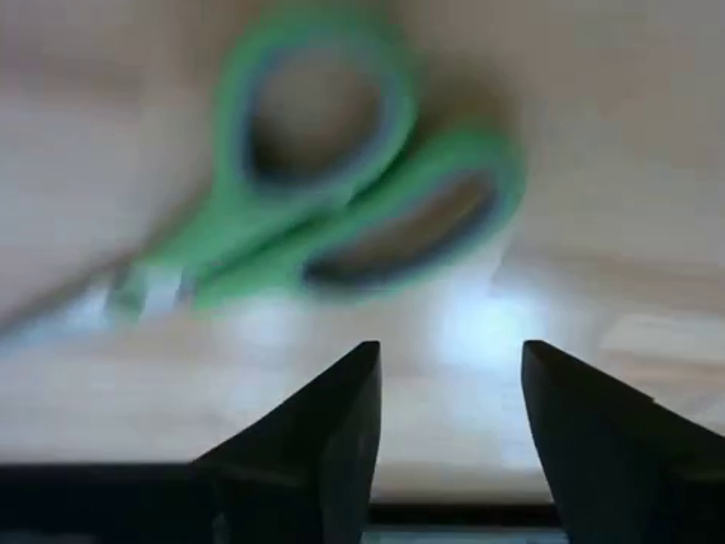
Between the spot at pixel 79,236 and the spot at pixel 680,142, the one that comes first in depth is the spot at pixel 680,142.
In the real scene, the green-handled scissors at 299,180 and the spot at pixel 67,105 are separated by 5.1 centimeters, point to point.
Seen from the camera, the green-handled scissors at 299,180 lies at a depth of 12.5 centimeters.
